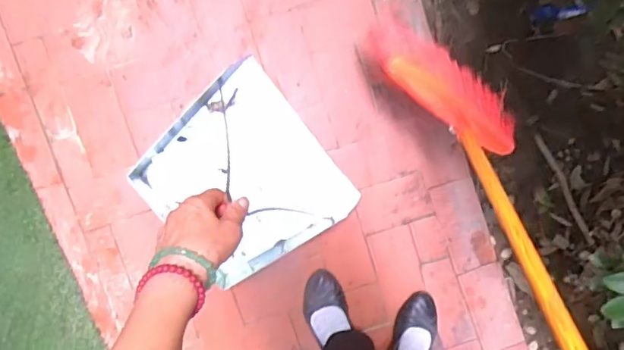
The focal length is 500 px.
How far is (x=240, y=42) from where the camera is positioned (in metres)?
0.95

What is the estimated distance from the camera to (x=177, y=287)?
368 millimetres

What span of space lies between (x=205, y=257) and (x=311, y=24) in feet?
2.19

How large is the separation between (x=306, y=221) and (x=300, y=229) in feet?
0.08

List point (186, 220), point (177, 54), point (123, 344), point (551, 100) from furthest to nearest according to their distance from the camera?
point (551, 100) > point (177, 54) > point (186, 220) > point (123, 344)

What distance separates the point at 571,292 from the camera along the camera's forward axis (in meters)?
1.08

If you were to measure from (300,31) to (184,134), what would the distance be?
11.77 inches

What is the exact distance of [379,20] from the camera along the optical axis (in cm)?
97.0

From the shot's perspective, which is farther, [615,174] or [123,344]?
[615,174]

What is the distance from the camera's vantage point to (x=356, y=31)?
97.0 centimetres

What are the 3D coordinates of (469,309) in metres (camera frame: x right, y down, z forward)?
(0.333, 0.285, 1.054)

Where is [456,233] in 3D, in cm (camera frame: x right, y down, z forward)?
(30.0, 12.2, 103.6)

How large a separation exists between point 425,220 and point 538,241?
273mm

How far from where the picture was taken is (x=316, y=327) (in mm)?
1002

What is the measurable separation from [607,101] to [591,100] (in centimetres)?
3.1

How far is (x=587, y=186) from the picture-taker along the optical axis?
1077 millimetres

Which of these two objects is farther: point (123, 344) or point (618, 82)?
point (618, 82)

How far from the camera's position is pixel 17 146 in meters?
0.93

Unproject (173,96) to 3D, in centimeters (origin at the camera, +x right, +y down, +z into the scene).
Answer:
(-26.5, -15.0, 95.4)

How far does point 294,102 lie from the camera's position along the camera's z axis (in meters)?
0.98

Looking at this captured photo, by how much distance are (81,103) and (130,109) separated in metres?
0.09

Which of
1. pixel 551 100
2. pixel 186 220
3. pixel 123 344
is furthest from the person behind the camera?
pixel 551 100

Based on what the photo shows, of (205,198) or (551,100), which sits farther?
(551,100)
